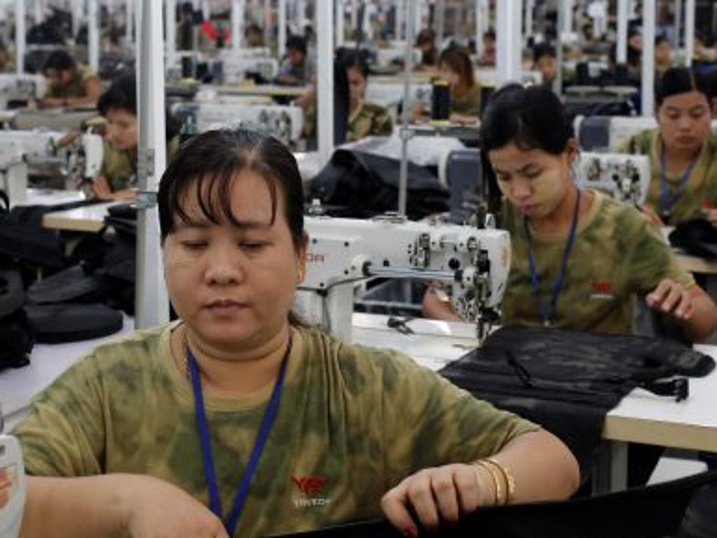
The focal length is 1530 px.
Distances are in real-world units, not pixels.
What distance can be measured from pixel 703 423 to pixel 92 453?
1.34 metres

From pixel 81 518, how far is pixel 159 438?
0.20 m

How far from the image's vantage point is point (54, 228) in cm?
558

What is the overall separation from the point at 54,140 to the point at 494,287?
300 centimetres

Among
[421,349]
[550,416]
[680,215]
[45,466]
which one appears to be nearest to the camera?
[45,466]

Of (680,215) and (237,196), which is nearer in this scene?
(237,196)

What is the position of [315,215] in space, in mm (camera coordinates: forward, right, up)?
(3606, -101, 127)

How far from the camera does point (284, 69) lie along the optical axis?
14172 millimetres

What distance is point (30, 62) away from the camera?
1516 centimetres

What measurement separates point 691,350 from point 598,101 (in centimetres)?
531

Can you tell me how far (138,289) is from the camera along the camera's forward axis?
10.2ft

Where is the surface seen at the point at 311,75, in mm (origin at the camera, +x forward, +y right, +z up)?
(13211, -402, 1673)

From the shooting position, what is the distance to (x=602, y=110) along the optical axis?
7700 millimetres

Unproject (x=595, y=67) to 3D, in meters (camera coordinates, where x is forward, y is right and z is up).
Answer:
(11.83, 1.81, 1.54)

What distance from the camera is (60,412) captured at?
196 centimetres

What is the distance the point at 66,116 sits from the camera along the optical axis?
888 centimetres

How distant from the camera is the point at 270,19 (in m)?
23.5

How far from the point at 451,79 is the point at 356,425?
23.9 ft

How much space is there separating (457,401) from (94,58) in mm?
11077

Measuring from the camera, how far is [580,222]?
11.7 feet

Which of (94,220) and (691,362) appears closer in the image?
(691,362)

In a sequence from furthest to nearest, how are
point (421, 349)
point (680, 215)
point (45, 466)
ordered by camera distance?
1. point (680, 215)
2. point (421, 349)
3. point (45, 466)

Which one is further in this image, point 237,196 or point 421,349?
point 421,349
